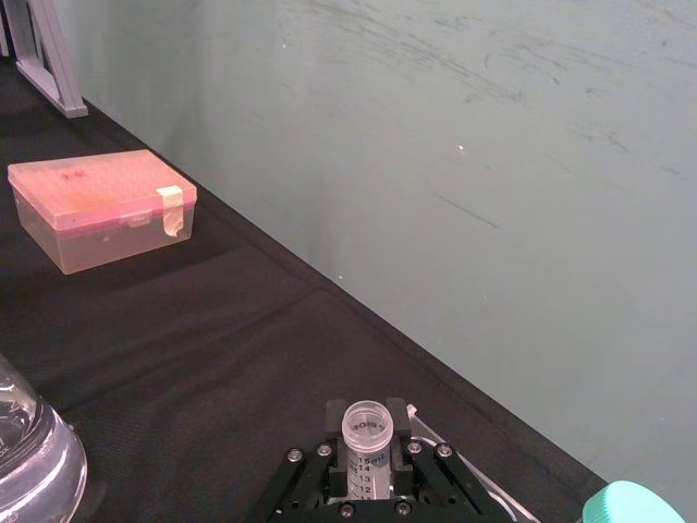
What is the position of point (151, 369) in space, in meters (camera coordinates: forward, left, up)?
(0.296, 0.135, -0.075)

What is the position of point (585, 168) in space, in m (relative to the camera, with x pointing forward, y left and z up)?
(0.560, -0.314, 0.124)

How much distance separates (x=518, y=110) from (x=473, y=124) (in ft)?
0.222

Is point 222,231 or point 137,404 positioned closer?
point 137,404

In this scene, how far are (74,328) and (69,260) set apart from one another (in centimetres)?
5.7

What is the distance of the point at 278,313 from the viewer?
0.362 meters

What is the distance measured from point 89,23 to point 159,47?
0.328 meters

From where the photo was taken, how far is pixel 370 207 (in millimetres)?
797

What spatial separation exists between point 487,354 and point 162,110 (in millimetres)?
964

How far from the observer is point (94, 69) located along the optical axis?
1233 millimetres

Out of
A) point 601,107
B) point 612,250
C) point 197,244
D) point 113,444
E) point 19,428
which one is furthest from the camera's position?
point 612,250

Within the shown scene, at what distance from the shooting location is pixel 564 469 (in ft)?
1.032

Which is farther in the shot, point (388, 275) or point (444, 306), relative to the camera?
point (388, 275)

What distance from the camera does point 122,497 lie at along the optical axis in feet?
0.776

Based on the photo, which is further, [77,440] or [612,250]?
[612,250]

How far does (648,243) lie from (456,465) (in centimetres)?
55.3

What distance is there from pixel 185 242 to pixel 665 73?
55.1cm

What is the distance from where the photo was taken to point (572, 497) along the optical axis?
29.8 cm

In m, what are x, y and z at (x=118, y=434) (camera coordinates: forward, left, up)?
(0.260, 0.140, -0.105)

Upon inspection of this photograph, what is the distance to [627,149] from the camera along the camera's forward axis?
524 mm

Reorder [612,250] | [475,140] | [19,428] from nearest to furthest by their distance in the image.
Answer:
[19,428] < [612,250] < [475,140]

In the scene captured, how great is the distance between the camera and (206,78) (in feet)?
3.098

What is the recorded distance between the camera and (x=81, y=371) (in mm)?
282
